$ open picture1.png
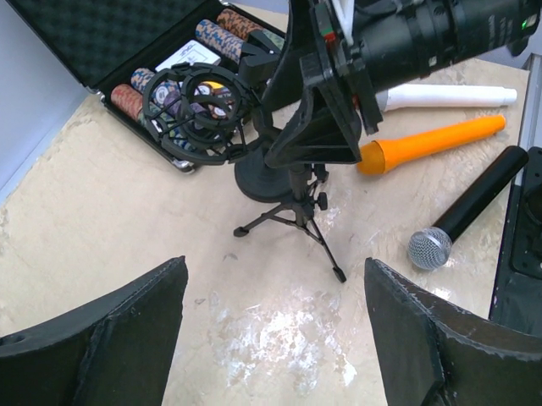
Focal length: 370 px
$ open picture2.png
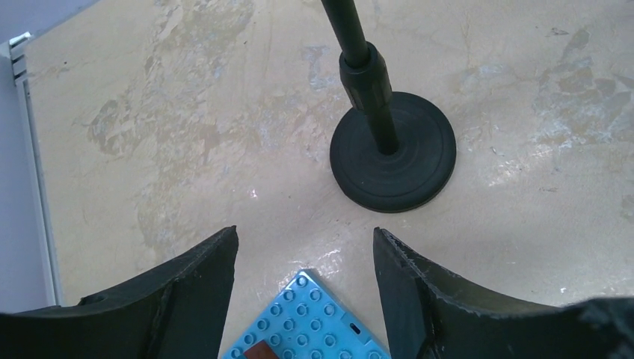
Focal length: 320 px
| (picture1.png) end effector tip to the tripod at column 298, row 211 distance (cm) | 29 |
